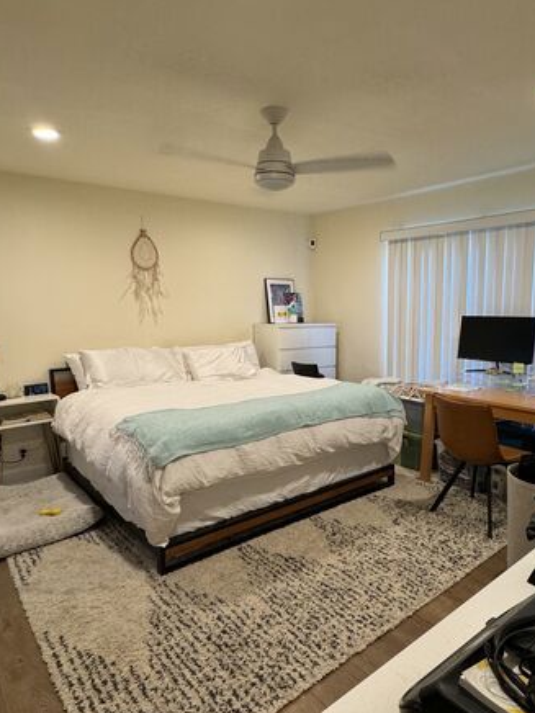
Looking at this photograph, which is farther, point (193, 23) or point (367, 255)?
point (367, 255)

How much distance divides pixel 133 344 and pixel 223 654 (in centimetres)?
298

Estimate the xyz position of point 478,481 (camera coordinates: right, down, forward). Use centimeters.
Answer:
(159, 95, 347)

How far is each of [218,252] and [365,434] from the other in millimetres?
2502

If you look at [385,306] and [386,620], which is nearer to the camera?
[386,620]

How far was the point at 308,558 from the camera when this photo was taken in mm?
2515

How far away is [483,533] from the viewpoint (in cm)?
270

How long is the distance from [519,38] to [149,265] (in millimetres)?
3255

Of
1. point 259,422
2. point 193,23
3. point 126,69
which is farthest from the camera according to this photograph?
point 259,422

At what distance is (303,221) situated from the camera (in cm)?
540

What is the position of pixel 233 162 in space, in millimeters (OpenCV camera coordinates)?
(-219, -1301, 3320)

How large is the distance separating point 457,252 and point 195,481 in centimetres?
299

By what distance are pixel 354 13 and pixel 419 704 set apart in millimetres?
1986

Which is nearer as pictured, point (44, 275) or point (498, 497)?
point (498, 497)

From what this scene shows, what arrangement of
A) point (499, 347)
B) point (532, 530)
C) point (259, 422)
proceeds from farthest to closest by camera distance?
point (499, 347) > point (259, 422) > point (532, 530)

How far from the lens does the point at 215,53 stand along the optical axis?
1979 millimetres

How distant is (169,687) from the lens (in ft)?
5.64

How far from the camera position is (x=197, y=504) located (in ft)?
8.34

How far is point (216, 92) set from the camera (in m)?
2.33

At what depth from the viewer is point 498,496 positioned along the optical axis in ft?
10.6

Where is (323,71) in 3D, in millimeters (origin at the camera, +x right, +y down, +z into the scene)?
(249, -1225, 2110)

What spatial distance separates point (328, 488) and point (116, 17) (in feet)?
8.60

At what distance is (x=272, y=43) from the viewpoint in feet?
6.22
